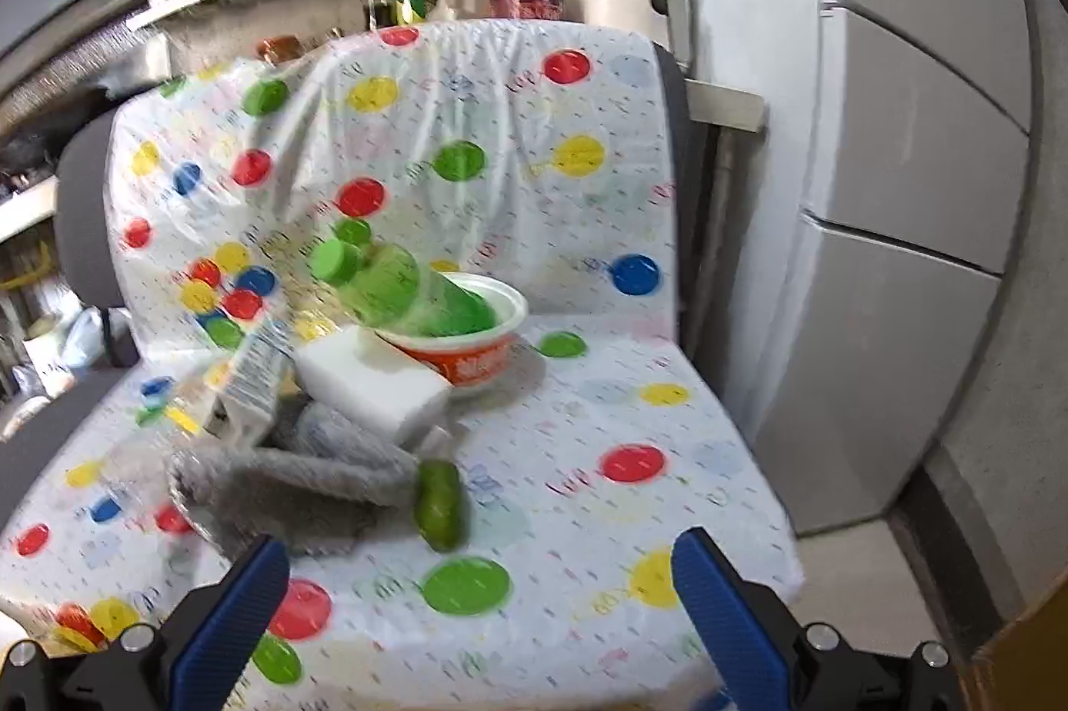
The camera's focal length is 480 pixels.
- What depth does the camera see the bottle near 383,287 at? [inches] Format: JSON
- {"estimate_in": 12.4}
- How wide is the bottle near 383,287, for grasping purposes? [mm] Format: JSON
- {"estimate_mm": 55}
